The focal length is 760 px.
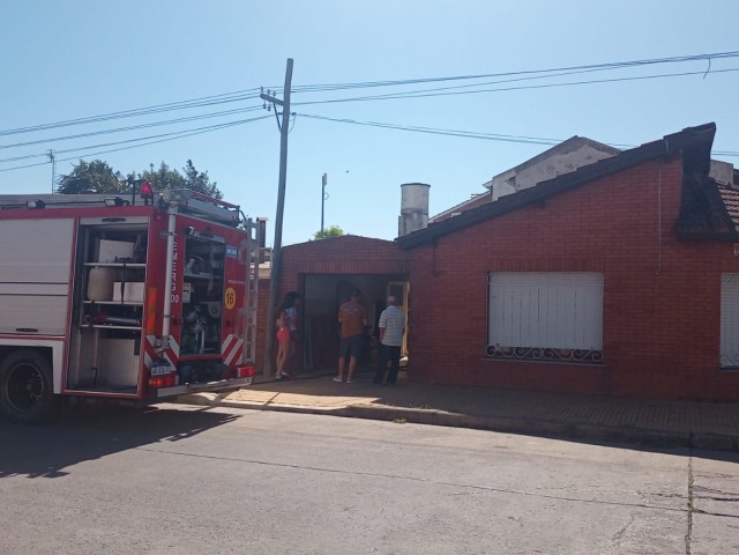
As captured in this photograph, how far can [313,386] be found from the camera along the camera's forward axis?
14.1 m

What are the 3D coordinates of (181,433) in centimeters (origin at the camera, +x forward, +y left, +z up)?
(983, 242, -201)

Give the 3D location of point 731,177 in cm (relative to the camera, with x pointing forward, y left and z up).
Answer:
(2195, -1045, 288)

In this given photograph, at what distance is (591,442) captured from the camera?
31.6 ft

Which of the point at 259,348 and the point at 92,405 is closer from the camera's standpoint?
the point at 92,405

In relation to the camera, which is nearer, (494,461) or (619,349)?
(494,461)

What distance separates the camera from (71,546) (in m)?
5.33

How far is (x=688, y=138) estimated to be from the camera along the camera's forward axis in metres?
12.1

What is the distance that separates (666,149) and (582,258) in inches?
86.3

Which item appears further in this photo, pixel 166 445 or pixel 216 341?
pixel 216 341

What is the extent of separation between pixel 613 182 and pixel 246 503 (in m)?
8.86

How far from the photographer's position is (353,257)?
50.1ft

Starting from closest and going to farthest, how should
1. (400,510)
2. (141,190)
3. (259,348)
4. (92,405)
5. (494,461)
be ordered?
(400,510) < (494,461) < (141,190) < (92,405) < (259,348)

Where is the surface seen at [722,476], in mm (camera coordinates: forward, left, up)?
(7688, -3565, -2013)

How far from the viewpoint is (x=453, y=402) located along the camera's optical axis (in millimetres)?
11805

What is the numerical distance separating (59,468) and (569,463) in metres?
5.33

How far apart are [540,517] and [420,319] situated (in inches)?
323

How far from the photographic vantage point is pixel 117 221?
990 centimetres

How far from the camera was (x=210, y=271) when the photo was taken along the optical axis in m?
11.0

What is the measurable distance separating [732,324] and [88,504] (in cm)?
1016

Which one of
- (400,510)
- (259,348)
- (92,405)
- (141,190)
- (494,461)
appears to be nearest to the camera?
(400,510)

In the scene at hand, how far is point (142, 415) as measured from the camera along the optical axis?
11289 millimetres

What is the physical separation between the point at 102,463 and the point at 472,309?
757 centimetres
